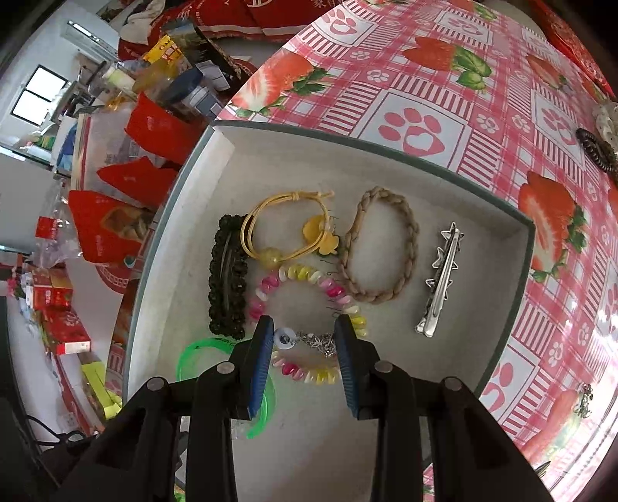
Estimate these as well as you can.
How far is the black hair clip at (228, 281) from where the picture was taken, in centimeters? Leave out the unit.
14.5
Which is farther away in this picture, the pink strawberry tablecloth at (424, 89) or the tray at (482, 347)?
pink strawberry tablecloth
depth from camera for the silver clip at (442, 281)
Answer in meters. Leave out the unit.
0.112
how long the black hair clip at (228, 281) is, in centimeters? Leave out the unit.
8.1
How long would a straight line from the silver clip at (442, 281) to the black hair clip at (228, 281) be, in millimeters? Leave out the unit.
127
